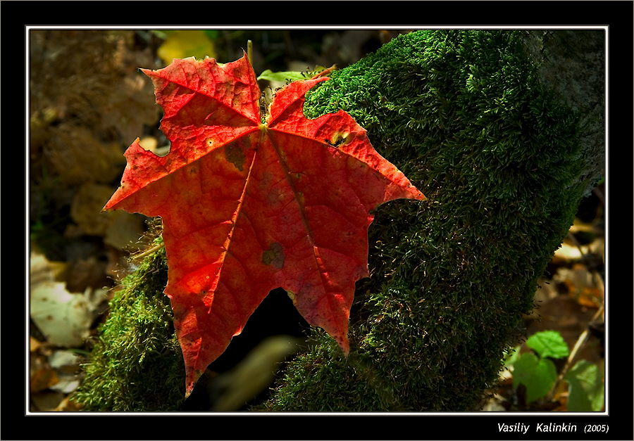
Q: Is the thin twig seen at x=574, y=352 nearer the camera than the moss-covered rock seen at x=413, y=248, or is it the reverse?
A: moss-covered rock
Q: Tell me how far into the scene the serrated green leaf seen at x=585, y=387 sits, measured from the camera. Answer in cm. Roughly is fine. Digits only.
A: 39
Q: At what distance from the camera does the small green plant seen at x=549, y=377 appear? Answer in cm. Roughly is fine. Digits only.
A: 38
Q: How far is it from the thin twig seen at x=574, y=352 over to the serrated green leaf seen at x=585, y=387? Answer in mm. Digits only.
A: 26
